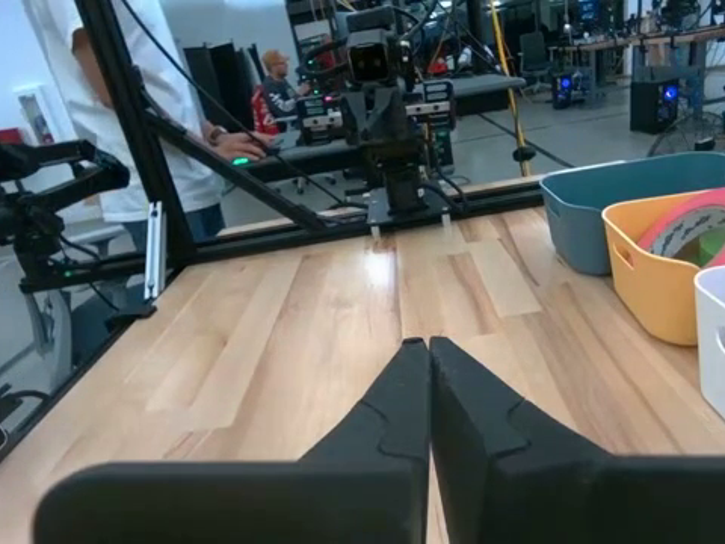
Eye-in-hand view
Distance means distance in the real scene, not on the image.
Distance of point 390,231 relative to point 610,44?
The distance is about 151.8 inches.

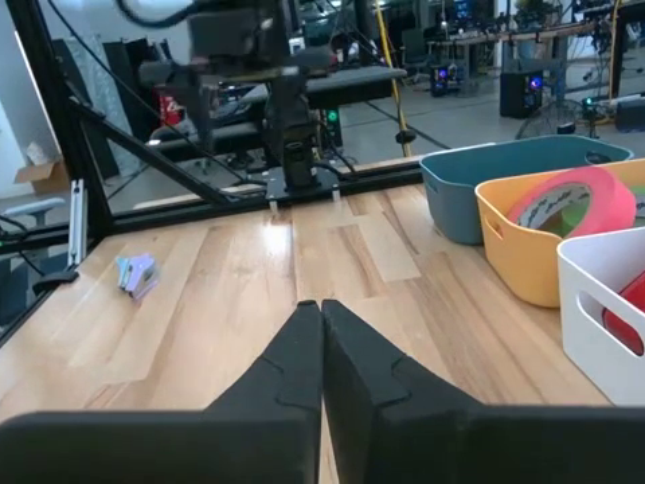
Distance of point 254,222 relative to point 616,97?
The distance is about 160.1 inches.

